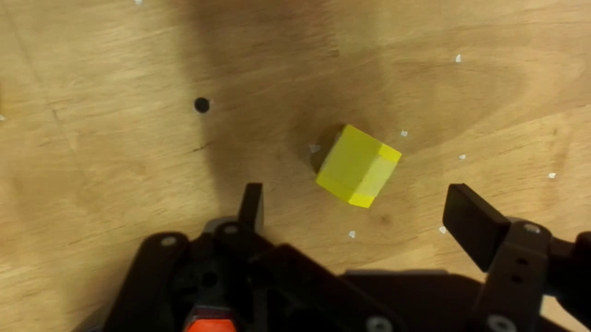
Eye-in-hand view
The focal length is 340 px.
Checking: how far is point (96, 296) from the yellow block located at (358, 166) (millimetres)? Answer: About 194 mm
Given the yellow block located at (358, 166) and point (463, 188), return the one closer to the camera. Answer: Point (463, 188)
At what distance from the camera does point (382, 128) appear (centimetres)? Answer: About 22.7 cm
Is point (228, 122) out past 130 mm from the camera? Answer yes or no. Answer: Yes
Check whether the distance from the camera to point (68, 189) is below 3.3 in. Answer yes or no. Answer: No
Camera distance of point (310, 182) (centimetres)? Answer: About 23.0 cm
